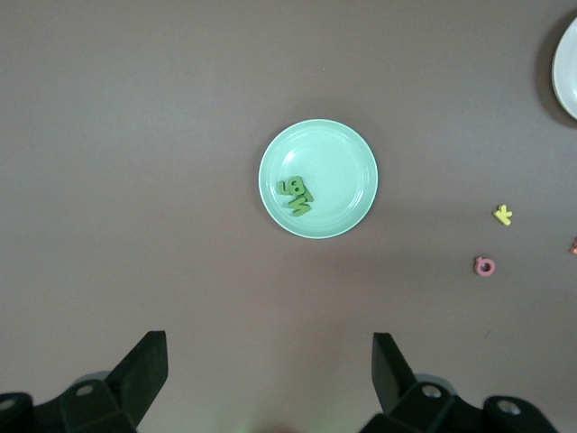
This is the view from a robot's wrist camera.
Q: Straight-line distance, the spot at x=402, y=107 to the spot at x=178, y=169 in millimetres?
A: Best guess: 400 mm.
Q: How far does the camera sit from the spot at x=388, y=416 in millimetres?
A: 87 mm.
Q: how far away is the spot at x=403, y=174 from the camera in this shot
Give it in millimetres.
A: Roughly 610 mm.
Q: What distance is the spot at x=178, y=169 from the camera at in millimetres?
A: About 614 mm.
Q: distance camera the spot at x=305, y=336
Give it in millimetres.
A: The spot at x=305, y=336 sits about 665 mm away.
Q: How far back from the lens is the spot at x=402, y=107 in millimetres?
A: The camera is 591 mm from the spot at x=402, y=107.
